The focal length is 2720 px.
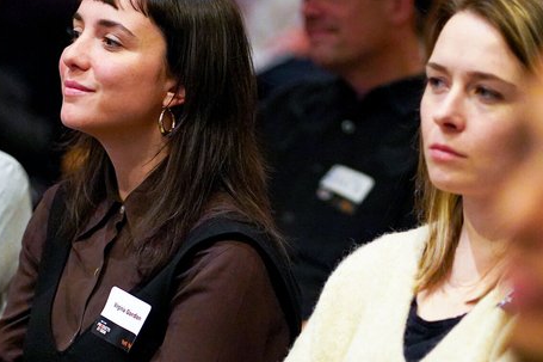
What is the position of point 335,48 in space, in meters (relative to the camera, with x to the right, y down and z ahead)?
(0.17, -0.35, 7.10)

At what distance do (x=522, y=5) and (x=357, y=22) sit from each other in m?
2.90

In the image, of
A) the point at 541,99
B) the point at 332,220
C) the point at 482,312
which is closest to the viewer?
the point at 541,99

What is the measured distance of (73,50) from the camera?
5.00 metres

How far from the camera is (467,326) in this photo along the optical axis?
3786 millimetres

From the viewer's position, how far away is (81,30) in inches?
200

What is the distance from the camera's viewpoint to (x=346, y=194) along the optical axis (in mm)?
6771

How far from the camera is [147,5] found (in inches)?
195

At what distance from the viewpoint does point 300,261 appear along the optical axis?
6806 mm

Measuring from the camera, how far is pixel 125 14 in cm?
496

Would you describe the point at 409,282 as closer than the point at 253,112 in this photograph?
Yes

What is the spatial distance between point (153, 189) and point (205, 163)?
0.11 m

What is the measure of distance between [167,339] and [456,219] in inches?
21.5

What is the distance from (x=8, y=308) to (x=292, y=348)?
1010 mm

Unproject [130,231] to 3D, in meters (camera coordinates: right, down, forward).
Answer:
(-0.25, 0.09, 4.79)

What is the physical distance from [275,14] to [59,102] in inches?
38.2

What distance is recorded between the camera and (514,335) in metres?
2.10

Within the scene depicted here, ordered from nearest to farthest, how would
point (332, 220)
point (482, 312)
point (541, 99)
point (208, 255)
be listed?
1. point (541, 99)
2. point (482, 312)
3. point (208, 255)
4. point (332, 220)

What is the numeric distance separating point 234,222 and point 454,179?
62 centimetres

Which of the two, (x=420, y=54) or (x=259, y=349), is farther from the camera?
(x=420, y=54)

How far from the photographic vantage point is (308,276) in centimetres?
671

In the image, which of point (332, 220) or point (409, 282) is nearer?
point (409, 282)

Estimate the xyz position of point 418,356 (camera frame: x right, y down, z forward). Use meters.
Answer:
(0.21, 0.25, 3.85)
